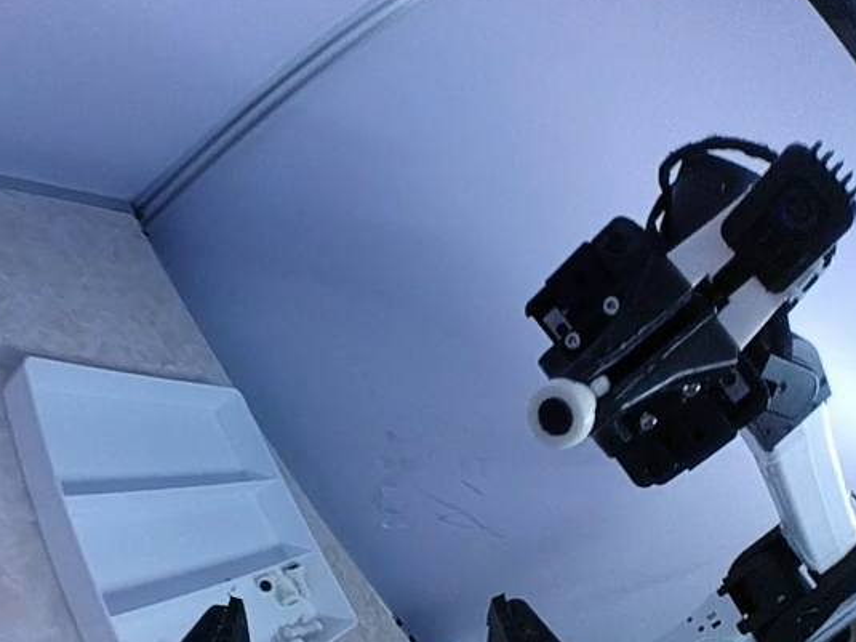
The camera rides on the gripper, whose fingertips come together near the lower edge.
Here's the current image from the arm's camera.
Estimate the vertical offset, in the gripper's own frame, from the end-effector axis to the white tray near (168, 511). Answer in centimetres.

Down by 21.9cm

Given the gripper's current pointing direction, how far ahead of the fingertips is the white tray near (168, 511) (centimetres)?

26.4cm

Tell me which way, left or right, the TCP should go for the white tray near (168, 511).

Left

